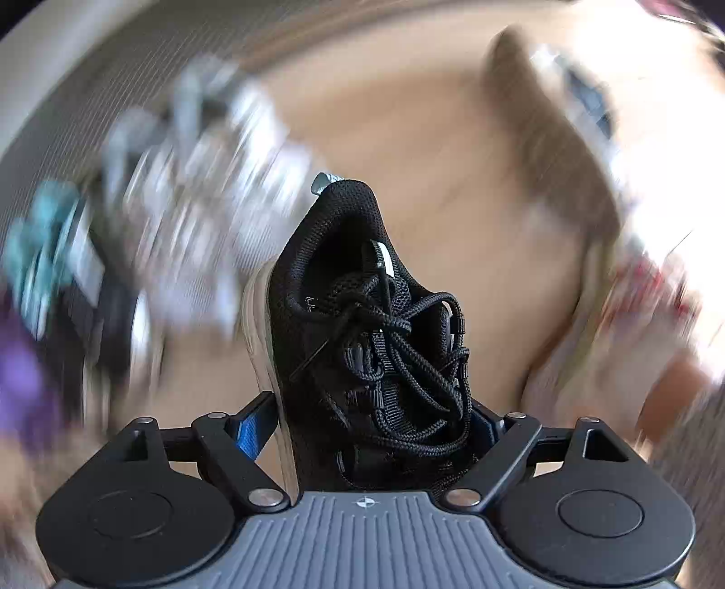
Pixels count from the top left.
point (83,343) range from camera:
24 cm
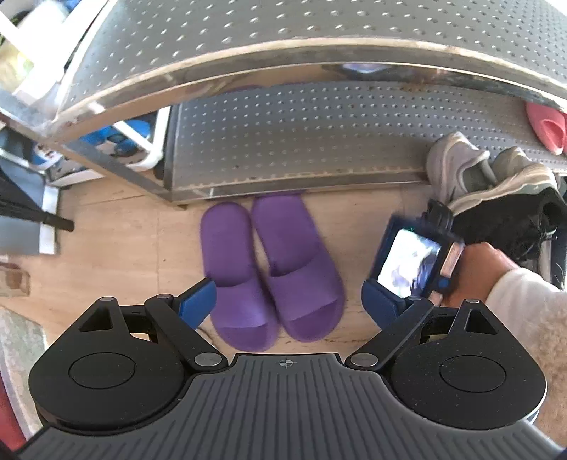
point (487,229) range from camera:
26 cm
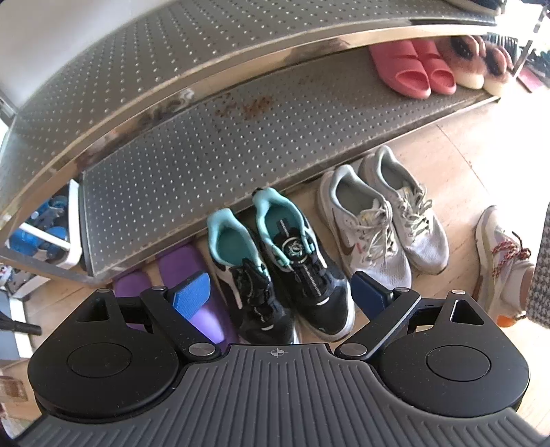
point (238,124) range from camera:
49 cm
